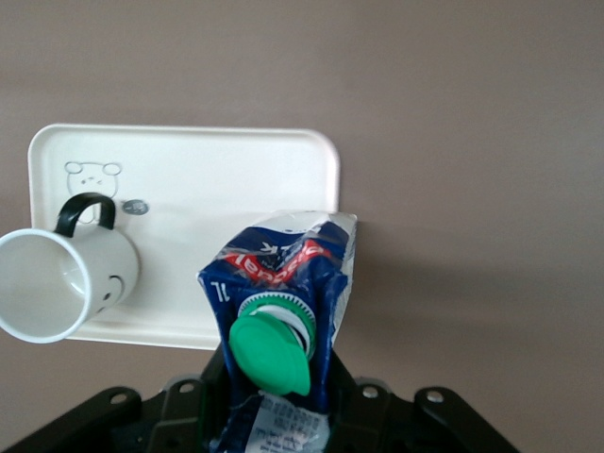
(1) From the camera, how far is the milk at x=284, y=283?
Solution: about 0.116 meters
(2) Report the depth value at the tray at x=209, y=169.
Solution: about 0.361 meters
(3) Check: point x=540, y=76 nearer than 0.22 meters to camera? (yes/no)
Solution: no
(4) I'd like to know the distance between the milk at x=284, y=283 and point x=540, y=76.
Solution: about 0.343 meters
(5) how far away is point x=221, y=115 from the camera in this shot
Solution: about 0.354 meters
